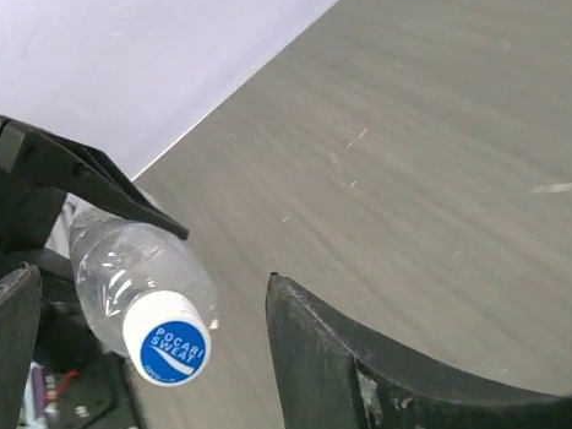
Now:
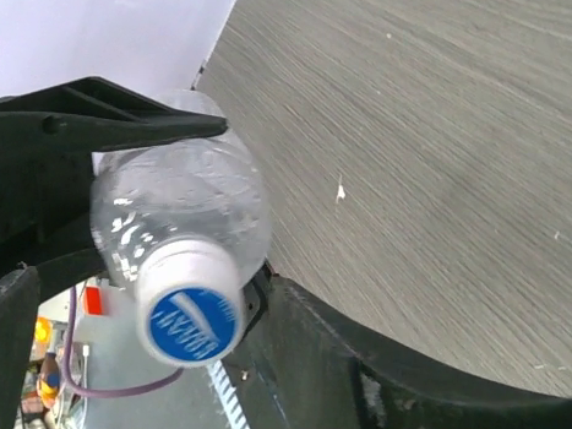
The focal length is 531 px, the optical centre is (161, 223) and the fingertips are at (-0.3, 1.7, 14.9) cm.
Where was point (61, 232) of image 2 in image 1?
[18, 255]
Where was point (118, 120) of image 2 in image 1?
[121, 192]
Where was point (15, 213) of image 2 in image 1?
[1, 220]
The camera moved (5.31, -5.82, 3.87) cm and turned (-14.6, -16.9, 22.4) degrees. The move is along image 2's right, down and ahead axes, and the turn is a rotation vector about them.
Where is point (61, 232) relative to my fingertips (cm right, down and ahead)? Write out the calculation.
In image 1: (18, 255)
Lens distortion: small
Corrected for the turn = (18, 255) rotated by (14.6, 16.9, -22.4) degrees = (171, 143)
Disparity in x = 171 - 61 = 110 px
Pixels from centre = 171 - 161 = 10 px
Depth = (focal length · move right - pixels from centre · move ahead) / disparity = (531 · 5.31 - 10 · 3.87) / 110 = (2819.61 - 38.7) / 110 = 2780.91 / 110 = 25.3 cm
Right of the camera = (x - centre x) · depth / focal length = (61 - 161) · 25.3 / 531 = -4.8 cm
Down from the camera = (y - centre y) · depth / focal length = (232 - 223) · 25.3 / 531 = 0.4 cm
From the fingertips = (right, down, depth) - fingertips = (-4.8, 0.4, 25.3) - (-0.3, 1.7, 14.9) = (-4.5, -1.3, 10.4) cm
Between the fingers? no
